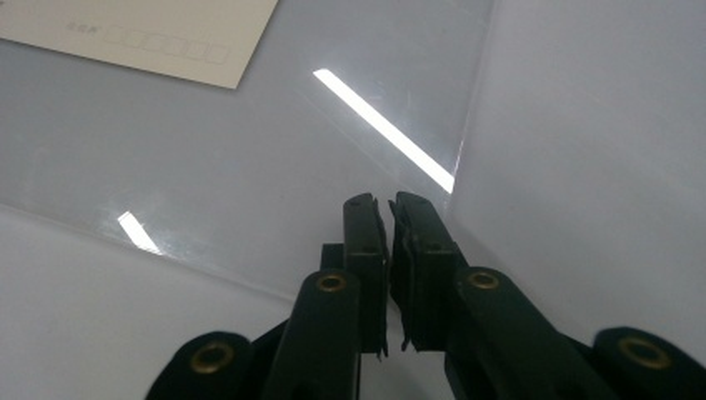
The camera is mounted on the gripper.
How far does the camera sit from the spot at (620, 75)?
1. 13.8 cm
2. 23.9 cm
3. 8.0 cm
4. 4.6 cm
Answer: 1
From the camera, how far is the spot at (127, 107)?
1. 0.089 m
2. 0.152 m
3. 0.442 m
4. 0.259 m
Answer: 2
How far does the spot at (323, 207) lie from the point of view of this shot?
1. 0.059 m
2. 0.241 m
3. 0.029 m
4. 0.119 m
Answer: 4
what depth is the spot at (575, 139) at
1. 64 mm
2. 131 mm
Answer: 2
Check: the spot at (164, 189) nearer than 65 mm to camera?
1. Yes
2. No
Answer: 2
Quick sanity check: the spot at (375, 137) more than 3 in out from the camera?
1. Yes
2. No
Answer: 1
